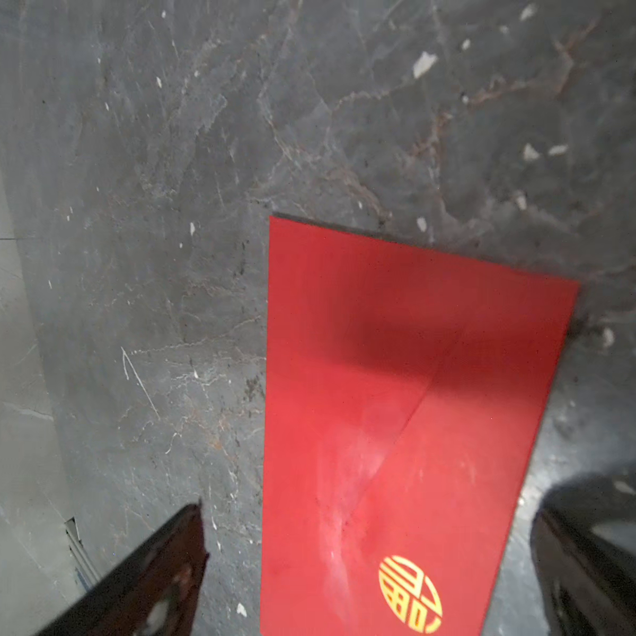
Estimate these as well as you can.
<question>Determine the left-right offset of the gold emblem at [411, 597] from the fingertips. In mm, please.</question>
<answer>Approximately 16 millimetres right.</answer>
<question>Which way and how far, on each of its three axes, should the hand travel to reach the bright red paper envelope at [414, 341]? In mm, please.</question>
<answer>The move is 15 millimetres right, 32 millimetres up and 33 millimetres forward.</answer>
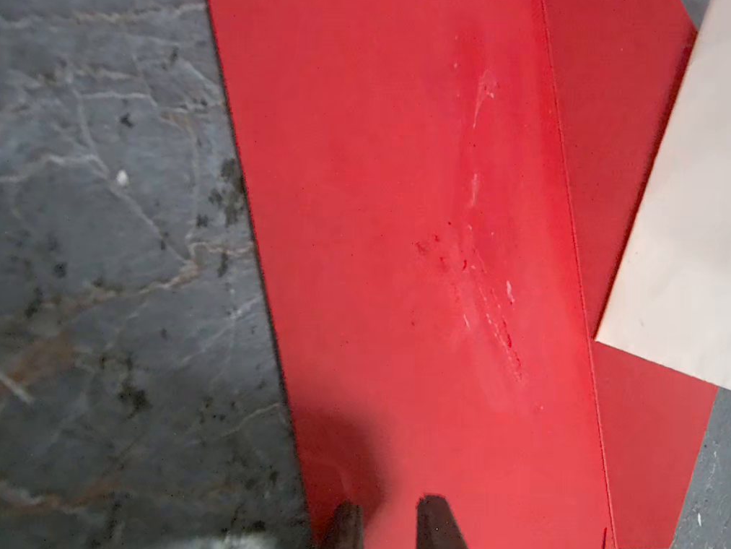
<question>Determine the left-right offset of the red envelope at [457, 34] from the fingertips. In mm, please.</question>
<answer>Approximately 18 millimetres right.</answer>
